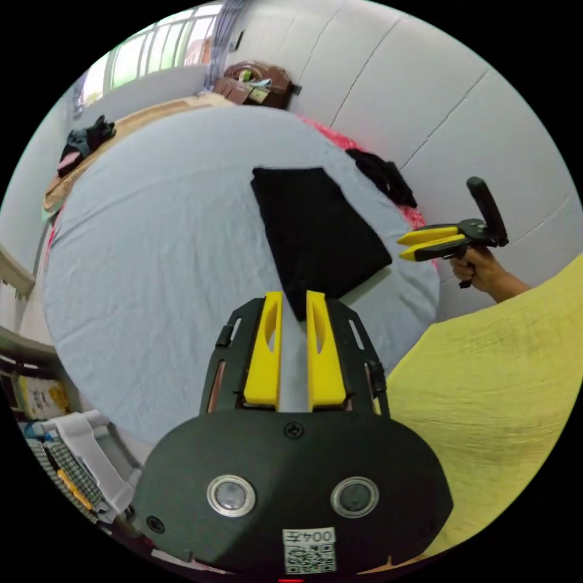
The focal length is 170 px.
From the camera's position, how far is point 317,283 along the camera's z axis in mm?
286

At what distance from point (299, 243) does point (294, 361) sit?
0.202 meters

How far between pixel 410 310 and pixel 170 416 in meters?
0.508

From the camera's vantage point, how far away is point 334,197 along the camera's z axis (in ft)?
1.251

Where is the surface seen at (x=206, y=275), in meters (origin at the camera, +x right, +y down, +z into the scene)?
(-0.139, -0.034, 0.246)

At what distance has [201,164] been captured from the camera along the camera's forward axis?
1.055 feet

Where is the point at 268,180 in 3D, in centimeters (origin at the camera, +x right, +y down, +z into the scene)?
(-6.0, -26.6, 33.5)

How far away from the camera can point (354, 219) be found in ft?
1.225

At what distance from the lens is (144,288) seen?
20.6 cm

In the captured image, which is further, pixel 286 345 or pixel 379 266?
pixel 379 266

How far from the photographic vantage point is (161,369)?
0.593ft

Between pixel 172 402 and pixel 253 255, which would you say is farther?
pixel 253 255

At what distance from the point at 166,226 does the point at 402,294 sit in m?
0.527

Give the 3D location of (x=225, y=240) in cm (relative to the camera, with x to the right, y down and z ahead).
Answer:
(-12.3, -9.9, 27.6)

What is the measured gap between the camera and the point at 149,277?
0.700 feet

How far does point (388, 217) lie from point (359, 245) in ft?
0.803

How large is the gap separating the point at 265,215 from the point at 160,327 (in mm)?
266

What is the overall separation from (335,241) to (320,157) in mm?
413

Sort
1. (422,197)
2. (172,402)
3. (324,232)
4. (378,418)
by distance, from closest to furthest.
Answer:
(378,418)
(172,402)
(324,232)
(422,197)

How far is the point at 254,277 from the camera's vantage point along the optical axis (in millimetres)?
270

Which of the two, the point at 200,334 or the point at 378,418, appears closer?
the point at 378,418

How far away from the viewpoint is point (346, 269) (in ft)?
1.027

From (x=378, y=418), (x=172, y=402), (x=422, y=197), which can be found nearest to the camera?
(x=378, y=418)
